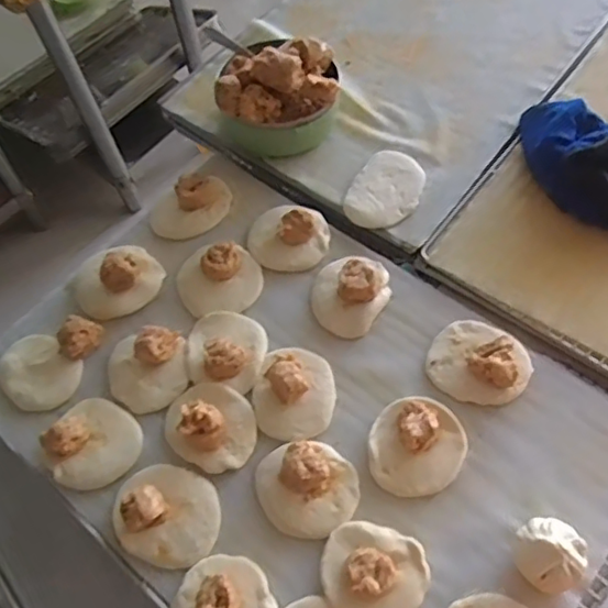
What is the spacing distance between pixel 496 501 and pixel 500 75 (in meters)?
0.54

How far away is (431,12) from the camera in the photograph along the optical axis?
88.2 cm

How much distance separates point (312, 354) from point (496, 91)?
428mm

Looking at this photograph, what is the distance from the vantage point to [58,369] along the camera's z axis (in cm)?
65.5

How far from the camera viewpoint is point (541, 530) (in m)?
0.52

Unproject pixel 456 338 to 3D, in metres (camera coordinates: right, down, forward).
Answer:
(0.151, 0.034, 0.641)

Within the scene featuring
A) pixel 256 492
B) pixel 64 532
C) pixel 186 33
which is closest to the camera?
pixel 256 492

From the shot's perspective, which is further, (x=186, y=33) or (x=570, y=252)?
(x=186, y=33)

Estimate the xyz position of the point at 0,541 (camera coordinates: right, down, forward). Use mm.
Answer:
(-294, 230, 633)

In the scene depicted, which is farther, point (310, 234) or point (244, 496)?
point (310, 234)

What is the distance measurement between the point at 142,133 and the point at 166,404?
1.20 metres

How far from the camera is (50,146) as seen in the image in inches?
60.98

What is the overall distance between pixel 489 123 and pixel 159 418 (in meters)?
0.52

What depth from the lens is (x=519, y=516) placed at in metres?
0.56

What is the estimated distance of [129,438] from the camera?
2.037ft

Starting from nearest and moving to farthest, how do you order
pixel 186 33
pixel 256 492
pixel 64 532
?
pixel 256 492 < pixel 64 532 < pixel 186 33

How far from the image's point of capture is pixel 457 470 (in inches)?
22.99

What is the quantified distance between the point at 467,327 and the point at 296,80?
32.6 centimetres

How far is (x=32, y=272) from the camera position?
1.80 meters

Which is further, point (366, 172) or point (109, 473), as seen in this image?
point (366, 172)

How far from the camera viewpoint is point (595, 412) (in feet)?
1.98

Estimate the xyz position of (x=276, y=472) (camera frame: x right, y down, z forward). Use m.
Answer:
(-0.025, 0.152, 0.588)

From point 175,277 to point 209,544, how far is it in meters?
0.29
